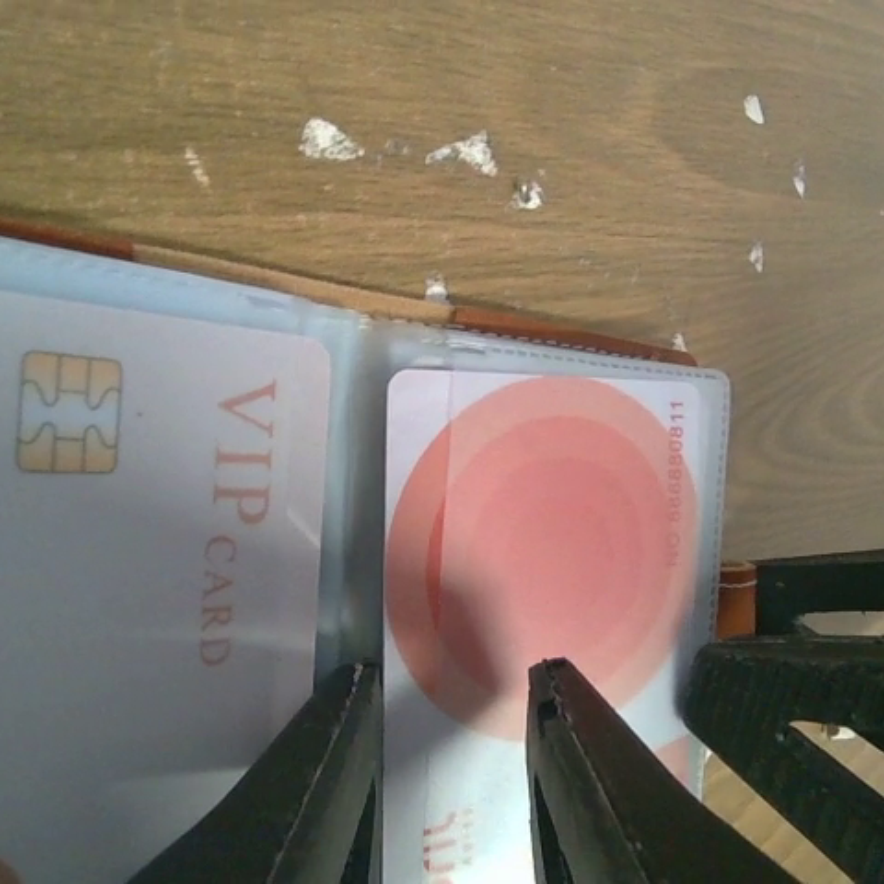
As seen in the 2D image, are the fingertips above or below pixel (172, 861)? Above
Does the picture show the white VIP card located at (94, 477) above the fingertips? Yes
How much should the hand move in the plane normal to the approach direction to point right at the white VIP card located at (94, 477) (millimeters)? Left 35 mm, up 39 mm
